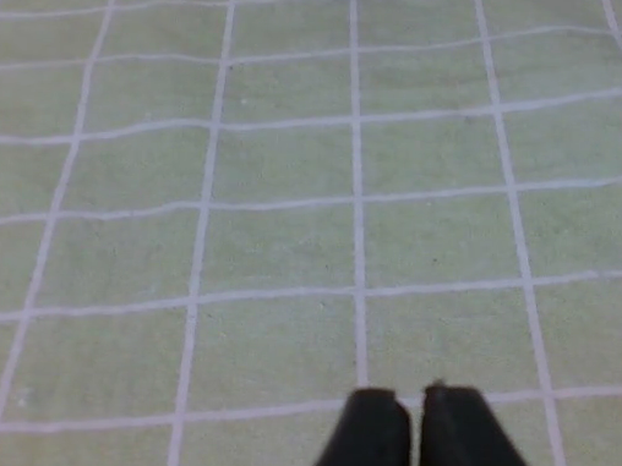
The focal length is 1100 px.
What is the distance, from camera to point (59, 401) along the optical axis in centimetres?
31.7

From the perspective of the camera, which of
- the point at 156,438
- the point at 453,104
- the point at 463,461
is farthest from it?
the point at 453,104

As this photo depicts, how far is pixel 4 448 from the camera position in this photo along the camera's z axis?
0.307 metres

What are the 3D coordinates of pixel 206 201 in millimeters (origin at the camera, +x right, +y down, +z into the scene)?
(-35, -11, 372)

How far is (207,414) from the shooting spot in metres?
0.308

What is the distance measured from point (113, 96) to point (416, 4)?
4.98 inches

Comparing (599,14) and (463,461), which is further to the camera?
(599,14)

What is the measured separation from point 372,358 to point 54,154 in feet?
0.493

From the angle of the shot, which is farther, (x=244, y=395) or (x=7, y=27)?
(x=7, y=27)

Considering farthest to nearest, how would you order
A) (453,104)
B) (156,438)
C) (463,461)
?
(453,104)
(156,438)
(463,461)

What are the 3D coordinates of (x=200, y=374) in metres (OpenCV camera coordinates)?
(-0.031, 0.040, 0.319)

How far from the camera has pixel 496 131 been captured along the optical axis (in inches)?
15.08

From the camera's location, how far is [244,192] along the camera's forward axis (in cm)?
37.3

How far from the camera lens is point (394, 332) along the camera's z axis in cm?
32.2

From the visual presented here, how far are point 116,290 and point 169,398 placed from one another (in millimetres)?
47

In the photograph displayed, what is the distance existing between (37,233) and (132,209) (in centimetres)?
3.1

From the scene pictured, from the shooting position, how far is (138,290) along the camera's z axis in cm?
34.5

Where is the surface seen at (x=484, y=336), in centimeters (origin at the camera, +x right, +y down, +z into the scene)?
(5.0, 3.0, 31.7)

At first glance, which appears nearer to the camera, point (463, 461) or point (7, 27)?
point (463, 461)

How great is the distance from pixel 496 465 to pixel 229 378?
0.225 metres

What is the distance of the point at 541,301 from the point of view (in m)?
0.324

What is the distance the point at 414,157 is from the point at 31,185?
13.2 cm

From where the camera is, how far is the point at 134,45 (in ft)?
1.456
